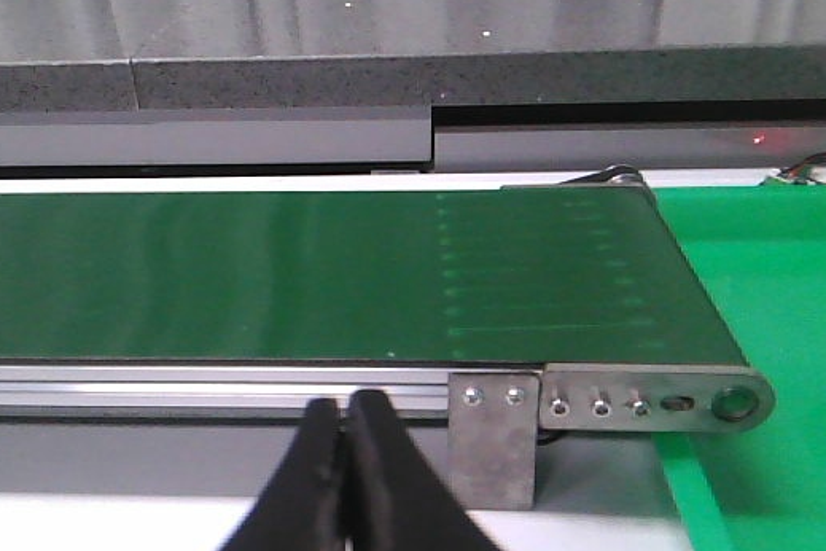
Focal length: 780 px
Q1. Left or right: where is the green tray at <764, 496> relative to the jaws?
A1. Right!

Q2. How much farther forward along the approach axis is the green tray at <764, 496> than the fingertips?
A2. Estimated 16.3cm.

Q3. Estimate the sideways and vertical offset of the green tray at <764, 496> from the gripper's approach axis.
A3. You'd move 16.5cm right and 13.6cm down.

